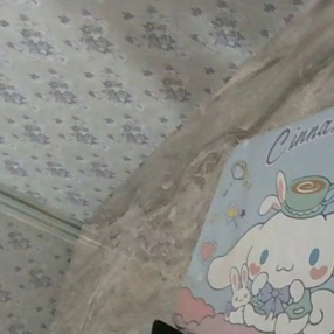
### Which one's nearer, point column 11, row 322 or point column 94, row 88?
point column 94, row 88

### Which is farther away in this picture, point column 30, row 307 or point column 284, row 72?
point column 30, row 307

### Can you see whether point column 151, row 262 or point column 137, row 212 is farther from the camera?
point column 137, row 212

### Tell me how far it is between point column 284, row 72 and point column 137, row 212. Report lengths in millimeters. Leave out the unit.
293

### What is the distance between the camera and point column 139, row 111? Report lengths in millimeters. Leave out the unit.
706

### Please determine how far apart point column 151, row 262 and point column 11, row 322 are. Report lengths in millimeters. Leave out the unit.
415

